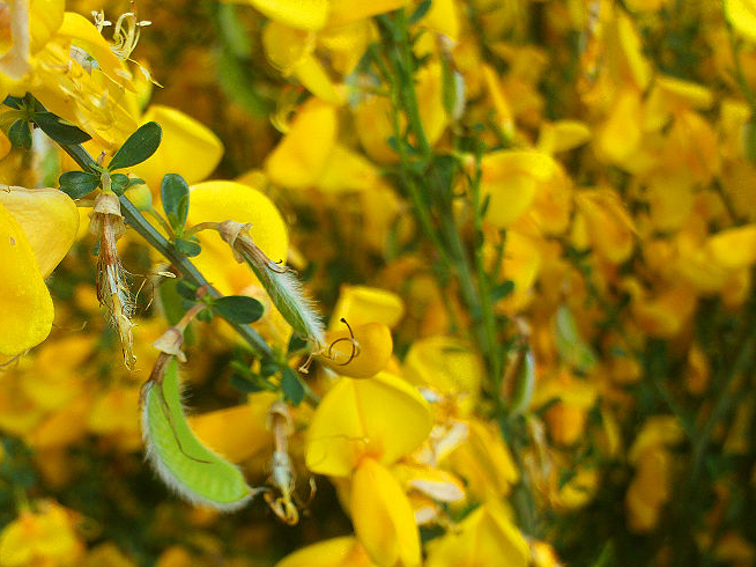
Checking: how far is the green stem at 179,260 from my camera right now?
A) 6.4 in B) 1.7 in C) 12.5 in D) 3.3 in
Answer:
A)
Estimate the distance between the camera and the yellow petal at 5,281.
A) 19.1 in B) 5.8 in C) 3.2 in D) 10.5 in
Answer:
B)
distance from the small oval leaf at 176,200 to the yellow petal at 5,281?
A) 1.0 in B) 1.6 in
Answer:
A)
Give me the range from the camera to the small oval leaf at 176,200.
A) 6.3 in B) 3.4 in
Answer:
A)
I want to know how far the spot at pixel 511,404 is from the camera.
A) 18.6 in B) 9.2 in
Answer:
B)
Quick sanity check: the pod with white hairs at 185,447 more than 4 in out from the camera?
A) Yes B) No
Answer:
A)
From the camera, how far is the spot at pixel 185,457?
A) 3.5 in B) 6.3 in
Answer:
B)
